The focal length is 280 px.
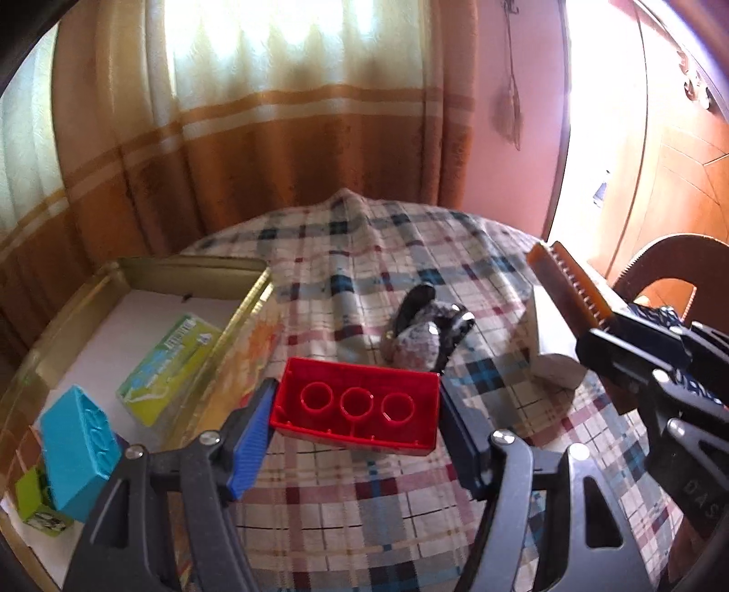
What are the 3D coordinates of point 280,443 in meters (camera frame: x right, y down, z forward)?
(-0.041, 0.072, 0.136)

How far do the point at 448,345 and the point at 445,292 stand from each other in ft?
0.281

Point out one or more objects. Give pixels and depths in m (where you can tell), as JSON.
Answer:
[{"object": "small green cube", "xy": [36, 506]}, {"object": "red building brick", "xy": [356, 412], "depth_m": 0.103}, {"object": "teal block", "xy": [77, 450]}, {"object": "checked tablecloth", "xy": [364, 523], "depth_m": 0.103}, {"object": "green-and-white packet", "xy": [168, 369], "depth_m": 0.126}, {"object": "gold tin box", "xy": [196, 267], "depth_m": 0.191}]

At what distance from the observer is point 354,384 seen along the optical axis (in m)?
0.108

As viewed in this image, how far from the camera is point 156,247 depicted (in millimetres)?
545

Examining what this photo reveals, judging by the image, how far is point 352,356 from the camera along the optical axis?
179 mm

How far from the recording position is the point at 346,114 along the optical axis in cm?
44.9

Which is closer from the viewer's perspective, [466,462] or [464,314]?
[466,462]

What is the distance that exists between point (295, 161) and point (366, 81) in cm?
24.5

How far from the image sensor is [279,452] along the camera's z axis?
0.132 meters

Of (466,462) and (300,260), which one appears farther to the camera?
(300,260)

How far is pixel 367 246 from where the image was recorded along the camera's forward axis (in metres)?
0.276

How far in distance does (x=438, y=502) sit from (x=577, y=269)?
0.450 feet

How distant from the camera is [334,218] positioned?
1.061 ft

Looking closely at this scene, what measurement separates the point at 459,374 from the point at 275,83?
1.886ft

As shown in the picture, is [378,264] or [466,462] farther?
[378,264]

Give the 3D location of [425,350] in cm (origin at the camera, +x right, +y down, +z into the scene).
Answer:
(3.6, 2.1, 14.3)

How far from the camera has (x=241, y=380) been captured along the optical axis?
13.8 centimetres
